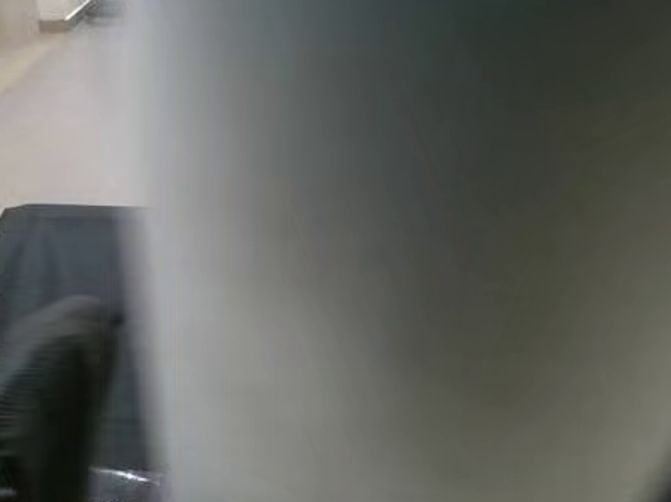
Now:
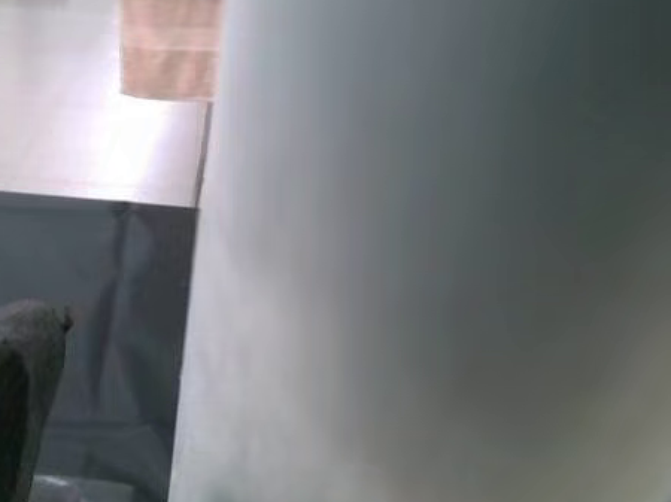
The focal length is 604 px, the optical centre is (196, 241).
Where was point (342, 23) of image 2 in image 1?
out of view
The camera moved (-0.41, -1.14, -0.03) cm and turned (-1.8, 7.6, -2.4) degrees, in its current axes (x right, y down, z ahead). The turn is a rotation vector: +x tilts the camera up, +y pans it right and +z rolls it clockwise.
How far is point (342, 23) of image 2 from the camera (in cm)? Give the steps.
In image 1: out of view, so can't triangulate
Depth by eye ≈ 3.4 cm
